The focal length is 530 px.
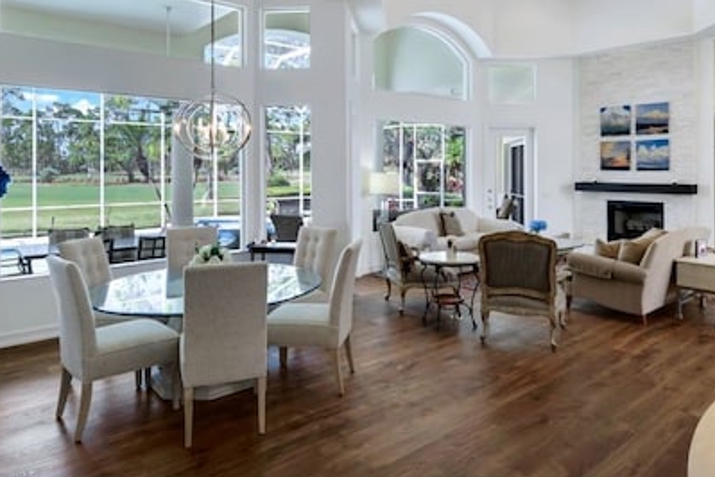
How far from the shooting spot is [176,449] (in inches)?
124

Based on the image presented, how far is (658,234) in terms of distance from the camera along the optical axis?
5.32 meters

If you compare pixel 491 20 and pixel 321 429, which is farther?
pixel 491 20

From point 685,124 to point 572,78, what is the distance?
196 cm

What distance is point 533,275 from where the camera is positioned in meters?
4.55

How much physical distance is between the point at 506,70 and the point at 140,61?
19.7ft

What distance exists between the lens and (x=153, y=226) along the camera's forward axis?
19.3ft

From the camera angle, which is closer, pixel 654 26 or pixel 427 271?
pixel 427 271

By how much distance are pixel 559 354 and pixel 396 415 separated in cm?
173

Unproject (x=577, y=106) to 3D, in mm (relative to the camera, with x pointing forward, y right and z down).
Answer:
(8568, 3772, -2251)

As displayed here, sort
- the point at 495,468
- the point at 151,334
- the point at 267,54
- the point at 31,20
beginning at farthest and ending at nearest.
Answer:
the point at 267,54
the point at 31,20
the point at 151,334
the point at 495,468

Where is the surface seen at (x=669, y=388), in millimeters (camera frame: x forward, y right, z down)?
(3699, 2204, 1042)

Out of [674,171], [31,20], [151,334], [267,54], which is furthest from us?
[674,171]

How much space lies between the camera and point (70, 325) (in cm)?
323

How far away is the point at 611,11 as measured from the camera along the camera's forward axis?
767 centimetres

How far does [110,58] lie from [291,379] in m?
3.61

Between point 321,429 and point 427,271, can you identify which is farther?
point 427,271

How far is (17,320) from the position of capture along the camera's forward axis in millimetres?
4979

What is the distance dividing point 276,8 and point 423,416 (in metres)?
4.79

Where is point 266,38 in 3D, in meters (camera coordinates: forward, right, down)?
(6.18, -1.08, -2.40)

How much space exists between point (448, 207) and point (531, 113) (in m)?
2.19

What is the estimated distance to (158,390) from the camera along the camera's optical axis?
3.86m

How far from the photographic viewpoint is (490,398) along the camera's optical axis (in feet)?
11.9
